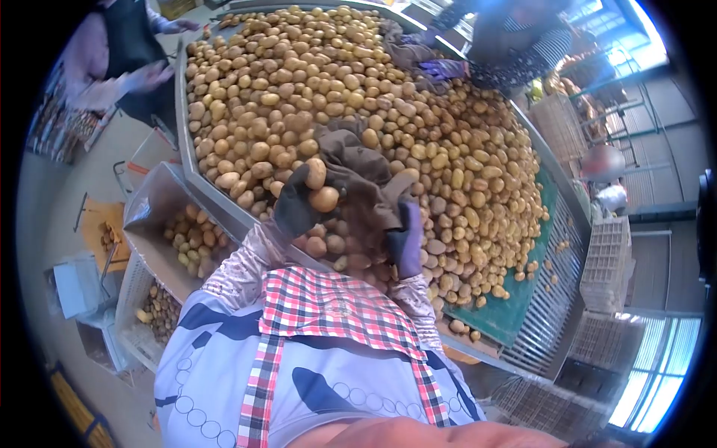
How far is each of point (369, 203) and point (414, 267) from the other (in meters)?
0.156

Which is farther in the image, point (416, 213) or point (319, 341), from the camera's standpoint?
point (416, 213)

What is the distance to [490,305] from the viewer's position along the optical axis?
716 mm

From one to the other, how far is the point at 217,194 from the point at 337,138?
0.314 m

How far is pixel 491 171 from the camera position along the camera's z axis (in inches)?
20.56

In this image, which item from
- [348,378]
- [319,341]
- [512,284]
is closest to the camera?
[348,378]

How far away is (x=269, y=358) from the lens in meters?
0.175

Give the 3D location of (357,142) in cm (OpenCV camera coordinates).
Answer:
(-2.1, -21.6, 54.6)

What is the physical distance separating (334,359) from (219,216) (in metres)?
0.526

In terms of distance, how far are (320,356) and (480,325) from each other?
0.701 metres

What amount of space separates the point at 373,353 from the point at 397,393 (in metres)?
0.055

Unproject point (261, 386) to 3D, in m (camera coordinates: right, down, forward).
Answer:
(-0.089, 0.134, 0.146)

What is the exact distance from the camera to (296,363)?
0.606ft

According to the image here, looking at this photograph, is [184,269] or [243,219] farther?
[184,269]

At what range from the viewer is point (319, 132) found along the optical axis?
0.529 meters

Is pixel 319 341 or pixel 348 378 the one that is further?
pixel 319 341

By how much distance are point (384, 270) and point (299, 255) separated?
0.212 m

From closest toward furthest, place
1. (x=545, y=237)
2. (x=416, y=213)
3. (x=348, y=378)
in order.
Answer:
(x=348, y=378), (x=416, y=213), (x=545, y=237)

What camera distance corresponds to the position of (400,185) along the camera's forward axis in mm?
457

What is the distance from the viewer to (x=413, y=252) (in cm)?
42.4

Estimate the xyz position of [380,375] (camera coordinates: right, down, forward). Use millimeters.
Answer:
(15, 156, 207)

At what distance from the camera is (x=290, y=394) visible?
0.498 feet

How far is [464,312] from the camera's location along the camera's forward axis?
680 millimetres
